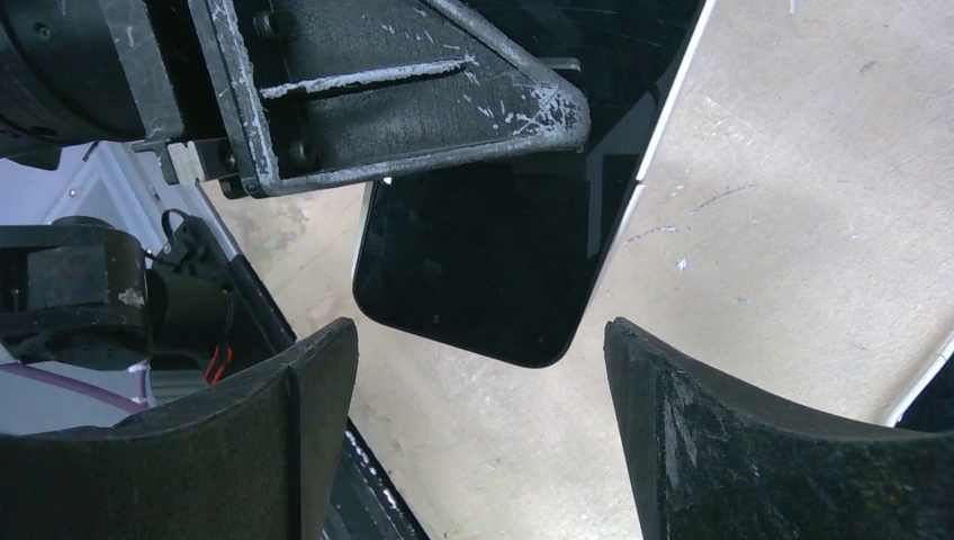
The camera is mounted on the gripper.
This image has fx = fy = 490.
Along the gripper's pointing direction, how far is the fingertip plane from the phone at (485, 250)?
16 millimeters

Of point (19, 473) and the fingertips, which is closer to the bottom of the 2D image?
point (19, 473)

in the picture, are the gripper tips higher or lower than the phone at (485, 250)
lower

